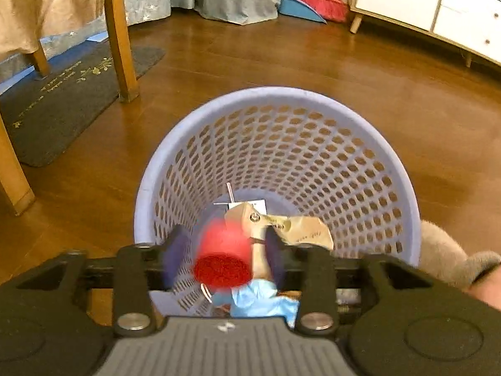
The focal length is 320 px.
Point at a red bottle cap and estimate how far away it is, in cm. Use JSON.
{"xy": [221, 255], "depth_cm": 13.7}
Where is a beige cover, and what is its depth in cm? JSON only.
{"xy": [3, 7], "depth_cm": 28.1}
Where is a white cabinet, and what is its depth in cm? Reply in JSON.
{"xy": [464, 7], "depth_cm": 97.6}
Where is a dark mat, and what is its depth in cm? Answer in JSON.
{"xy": [66, 99], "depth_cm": 73.9}
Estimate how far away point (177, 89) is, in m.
0.799
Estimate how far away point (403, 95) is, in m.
0.886
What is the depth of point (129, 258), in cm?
9.3
